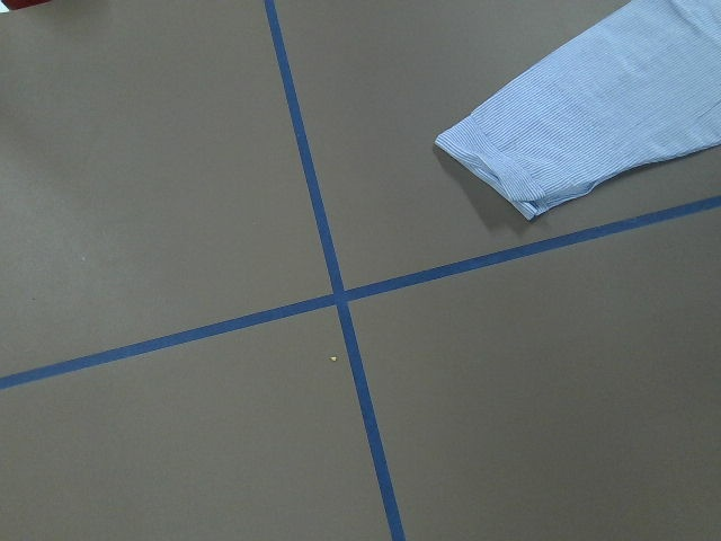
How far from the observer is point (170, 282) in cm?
46.5

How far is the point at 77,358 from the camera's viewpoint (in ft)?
1.476

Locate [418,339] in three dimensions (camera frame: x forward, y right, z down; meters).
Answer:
(0.441, 0.048, 0.056)

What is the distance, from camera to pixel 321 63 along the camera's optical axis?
1.701ft

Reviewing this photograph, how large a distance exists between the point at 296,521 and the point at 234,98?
0.386 meters

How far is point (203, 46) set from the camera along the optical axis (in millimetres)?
531

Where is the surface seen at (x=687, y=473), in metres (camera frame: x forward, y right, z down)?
(0.404, 0.253, 0.155)

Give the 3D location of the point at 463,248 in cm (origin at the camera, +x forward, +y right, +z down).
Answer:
(46.1, 9.0, -2.2)

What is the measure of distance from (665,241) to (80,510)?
53.6cm

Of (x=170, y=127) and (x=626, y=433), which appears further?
(x=170, y=127)

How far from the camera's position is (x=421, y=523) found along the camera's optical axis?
1.325 ft

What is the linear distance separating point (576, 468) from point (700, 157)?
0.301m

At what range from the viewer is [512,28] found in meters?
0.520

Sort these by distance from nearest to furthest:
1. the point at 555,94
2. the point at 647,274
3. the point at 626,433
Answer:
the point at 626,433
the point at 647,274
the point at 555,94

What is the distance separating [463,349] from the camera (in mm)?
437

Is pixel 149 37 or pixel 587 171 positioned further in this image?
pixel 149 37

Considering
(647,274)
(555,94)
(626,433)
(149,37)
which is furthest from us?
(149,37)

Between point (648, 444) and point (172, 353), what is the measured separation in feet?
1.293

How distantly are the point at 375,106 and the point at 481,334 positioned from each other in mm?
237

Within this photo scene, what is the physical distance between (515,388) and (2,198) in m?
0.498

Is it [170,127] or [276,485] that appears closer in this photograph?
[276,485]

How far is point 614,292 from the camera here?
44.5 cm

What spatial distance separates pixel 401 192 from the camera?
18.82 inches
